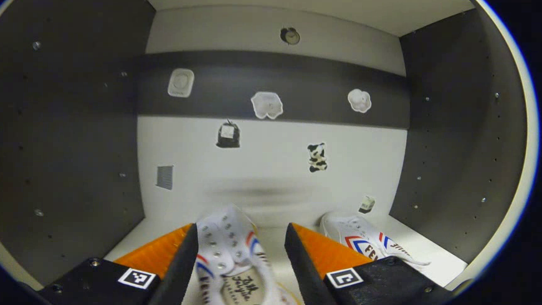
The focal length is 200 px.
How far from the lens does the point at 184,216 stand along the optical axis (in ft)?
0.982

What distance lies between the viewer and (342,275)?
0.073 m

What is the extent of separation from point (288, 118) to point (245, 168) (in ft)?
0.341

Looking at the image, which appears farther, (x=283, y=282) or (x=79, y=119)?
(x=283, y=282)

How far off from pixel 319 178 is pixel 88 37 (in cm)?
38.3

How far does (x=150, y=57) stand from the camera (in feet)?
0.741

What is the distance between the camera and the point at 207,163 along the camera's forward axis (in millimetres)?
281

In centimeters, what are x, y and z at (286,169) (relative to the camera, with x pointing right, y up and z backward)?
(2.4, -3.1, -30.8)

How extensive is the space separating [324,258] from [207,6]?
374 mm

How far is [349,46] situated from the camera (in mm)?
268

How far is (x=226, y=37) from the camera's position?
240mm

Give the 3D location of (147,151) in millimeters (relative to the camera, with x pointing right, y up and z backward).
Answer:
(-186, -1, -262)

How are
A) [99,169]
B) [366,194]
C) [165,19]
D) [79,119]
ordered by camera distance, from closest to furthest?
[79,119] < [99,169] < [165,19] < [366,194]

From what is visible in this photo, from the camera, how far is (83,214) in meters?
0.128

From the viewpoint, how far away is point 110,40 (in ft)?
0.449

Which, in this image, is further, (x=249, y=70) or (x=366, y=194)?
(x=366, y=194)

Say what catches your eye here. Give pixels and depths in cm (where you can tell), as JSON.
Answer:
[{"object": "shoe cabinet", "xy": [49, 118]}, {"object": "shelf", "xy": [142, 237], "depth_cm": 22.6}]

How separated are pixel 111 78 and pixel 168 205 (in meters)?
0.239
